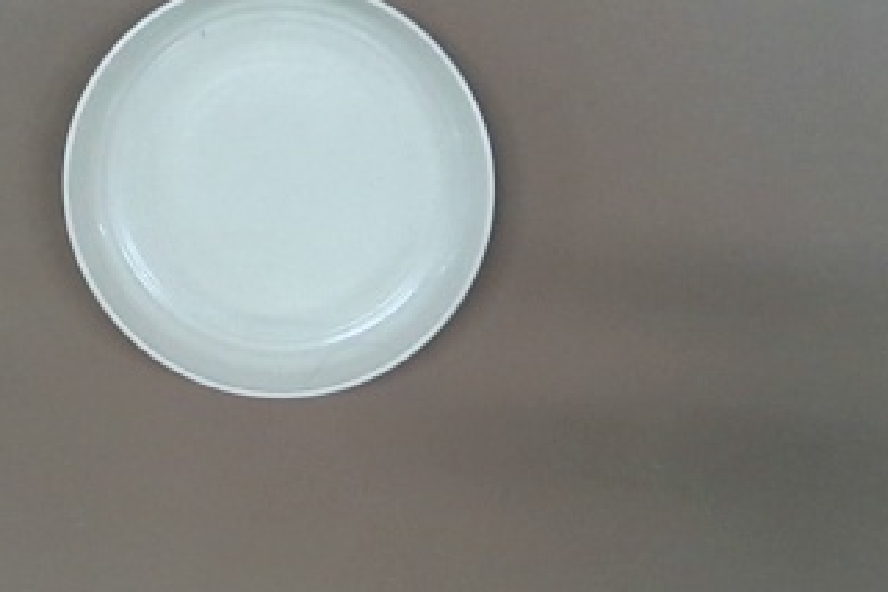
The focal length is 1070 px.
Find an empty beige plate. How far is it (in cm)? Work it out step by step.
Pixel: (278, 183)
Edges: (62, 188), (496, 188)
Apparent size = 496 − 62 = 434 px
True size ≈ 20.0 cm
Distance from the camera = focal length × true size ÷ apparent size = 1070 × 20.0 ÷ 434 = 49.3 cm
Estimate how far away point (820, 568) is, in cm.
56.3
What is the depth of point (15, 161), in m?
0.52
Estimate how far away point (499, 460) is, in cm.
55.1
